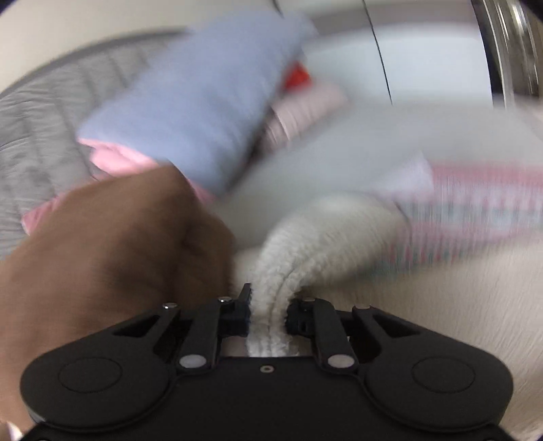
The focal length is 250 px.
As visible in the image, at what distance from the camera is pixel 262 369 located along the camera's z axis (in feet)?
0.198

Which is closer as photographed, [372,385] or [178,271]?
[372,385]

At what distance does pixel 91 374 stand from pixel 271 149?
690 millimetres

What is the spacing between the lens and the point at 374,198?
34.7 centimetres

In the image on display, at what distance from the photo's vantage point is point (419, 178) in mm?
359

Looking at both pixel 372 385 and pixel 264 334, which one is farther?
pixel 264 334

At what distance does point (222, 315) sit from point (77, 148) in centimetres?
88.6

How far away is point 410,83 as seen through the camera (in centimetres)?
143.1

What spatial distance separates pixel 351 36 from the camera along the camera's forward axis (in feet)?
4.719

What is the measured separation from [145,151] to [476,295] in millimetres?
608

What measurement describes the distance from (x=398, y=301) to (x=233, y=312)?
0.151 meters

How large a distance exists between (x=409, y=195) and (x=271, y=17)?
859 mm

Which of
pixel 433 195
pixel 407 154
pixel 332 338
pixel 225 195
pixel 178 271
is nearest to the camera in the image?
pixel 332 338

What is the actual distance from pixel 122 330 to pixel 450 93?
2.114m

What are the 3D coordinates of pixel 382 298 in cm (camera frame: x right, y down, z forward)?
(9.8, 5.7, 19.3)

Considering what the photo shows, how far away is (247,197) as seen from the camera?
1.663 ft

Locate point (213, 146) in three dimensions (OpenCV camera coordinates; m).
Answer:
(-0.113, -0.179, 0.513)

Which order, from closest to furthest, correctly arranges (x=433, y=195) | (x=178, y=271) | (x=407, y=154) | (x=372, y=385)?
(x=372, y=385)
(x=178, y=271)
(x=433, y=195)
(x=407, y=154)

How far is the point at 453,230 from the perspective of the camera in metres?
0.236

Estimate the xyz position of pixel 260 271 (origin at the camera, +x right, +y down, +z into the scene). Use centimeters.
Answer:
(-0.3, 2.1, 12.9)

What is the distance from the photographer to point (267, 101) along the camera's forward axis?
612 mm

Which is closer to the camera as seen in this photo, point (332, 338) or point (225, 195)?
point (332, 338)

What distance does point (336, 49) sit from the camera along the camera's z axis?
1576 mm
